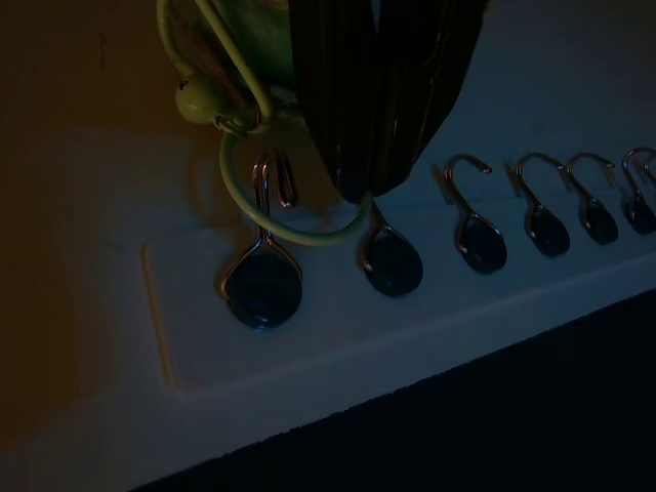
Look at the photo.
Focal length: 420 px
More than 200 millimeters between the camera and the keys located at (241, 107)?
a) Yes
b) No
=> b
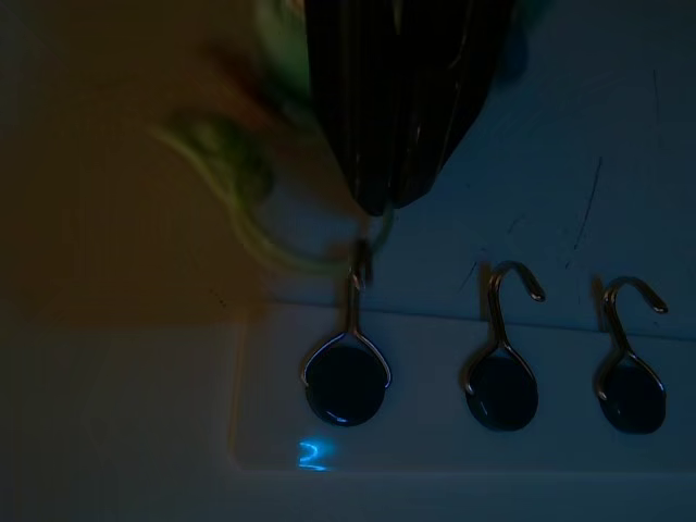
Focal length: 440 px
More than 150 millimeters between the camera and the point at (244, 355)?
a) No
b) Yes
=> a
